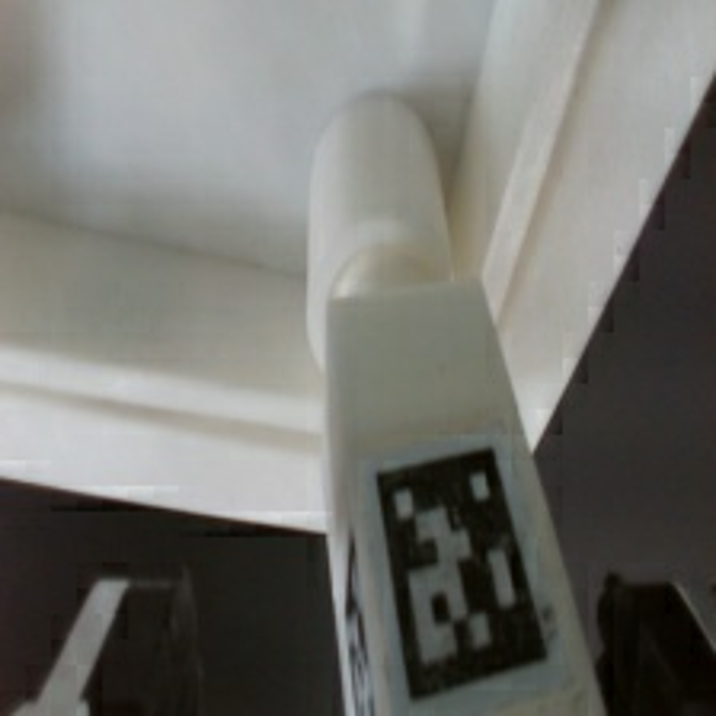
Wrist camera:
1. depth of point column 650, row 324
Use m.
0.155 m
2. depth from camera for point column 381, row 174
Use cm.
10.6 cm
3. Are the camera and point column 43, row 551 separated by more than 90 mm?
yep
